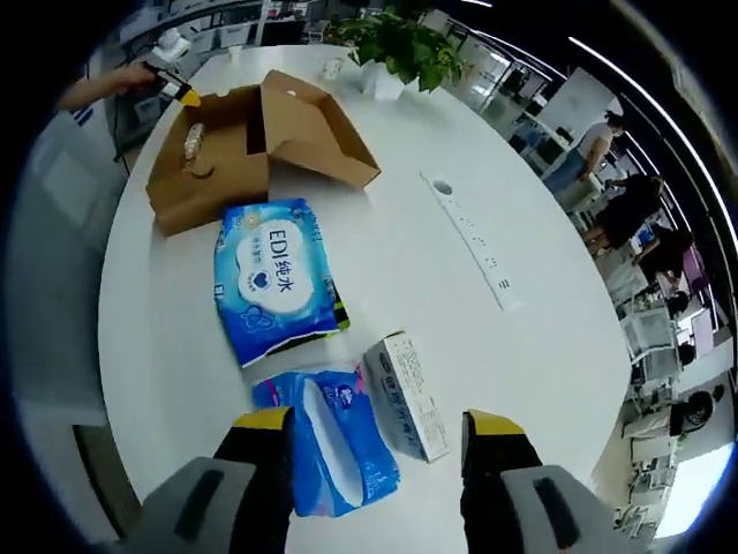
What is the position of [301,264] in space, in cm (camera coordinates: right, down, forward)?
(-7.6, -3.3, 23.4)

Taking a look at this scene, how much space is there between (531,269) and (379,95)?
25.19 inches

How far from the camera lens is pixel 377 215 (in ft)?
1.117

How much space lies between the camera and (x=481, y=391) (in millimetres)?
278

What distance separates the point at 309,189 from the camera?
32.4cm

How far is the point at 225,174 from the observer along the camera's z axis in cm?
20.8

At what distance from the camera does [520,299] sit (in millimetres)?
369

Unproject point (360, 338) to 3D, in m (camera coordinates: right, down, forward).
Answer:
(-0.019, 0.044, 0.262)

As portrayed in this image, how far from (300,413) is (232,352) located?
108 mm

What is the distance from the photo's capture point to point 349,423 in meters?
0.166

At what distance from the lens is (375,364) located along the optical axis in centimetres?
22.7

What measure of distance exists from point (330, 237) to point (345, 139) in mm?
204

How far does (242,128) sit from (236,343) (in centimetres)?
43.4

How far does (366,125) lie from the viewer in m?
0.452

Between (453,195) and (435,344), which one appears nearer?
(435,344)

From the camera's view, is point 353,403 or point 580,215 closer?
point 353,403

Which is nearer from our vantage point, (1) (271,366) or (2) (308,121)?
(1) (271,366)

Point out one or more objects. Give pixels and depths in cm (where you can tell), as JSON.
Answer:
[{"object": "small white carton", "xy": [409, 392], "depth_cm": 18.9}, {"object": "box", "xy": [212, 162]}, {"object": "soft blue tissue pack", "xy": [334, 443], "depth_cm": 15.7}, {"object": "white power strip", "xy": [468, 237], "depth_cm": 38.4}, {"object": "table", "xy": [519, 345], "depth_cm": 32.8}]
